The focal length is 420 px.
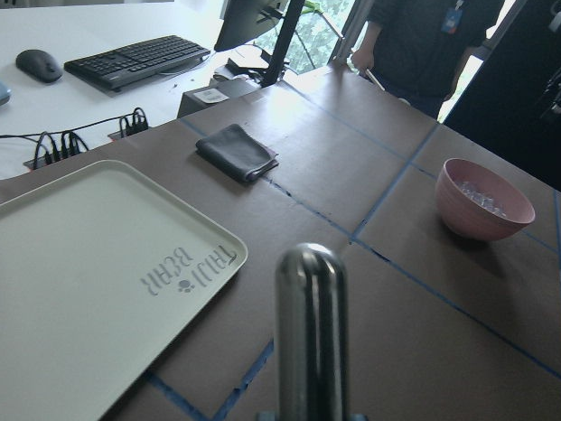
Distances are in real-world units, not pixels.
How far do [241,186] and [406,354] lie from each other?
1.202 ft

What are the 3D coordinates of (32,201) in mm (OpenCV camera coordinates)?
(-312, -11, 530)

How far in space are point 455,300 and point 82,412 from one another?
0.56 metres

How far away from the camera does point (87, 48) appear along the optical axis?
1110 millimetres

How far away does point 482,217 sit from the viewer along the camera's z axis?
2.489ft

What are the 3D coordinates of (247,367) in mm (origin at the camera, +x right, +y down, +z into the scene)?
(-36, 173, 462)

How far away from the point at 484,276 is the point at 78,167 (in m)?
0.71

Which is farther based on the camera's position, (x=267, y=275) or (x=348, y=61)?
(x=348, y=61)

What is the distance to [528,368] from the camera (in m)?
0.62

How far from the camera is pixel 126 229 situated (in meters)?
0.55

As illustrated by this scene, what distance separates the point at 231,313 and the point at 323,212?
296 mm

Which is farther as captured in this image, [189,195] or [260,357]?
[189,195]

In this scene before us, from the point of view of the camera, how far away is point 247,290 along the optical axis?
0.55 m

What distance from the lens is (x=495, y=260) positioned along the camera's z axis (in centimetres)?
82.2

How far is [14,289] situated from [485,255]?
0.79 m

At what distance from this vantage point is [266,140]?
86.8cm

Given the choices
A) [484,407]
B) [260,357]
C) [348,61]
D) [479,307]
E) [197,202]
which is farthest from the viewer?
[348,61]

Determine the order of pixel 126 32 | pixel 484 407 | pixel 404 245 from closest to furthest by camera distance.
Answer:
pixel 484 407, pixel 404 245, pixel 126 32

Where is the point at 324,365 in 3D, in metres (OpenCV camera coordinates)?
(0.013, 0.047, 0.127)

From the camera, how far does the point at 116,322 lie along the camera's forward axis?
0.45 meters

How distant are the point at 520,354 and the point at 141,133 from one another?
71.0cm

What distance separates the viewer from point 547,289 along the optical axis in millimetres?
810

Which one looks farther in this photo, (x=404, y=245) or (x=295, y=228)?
(x=404, y=245)
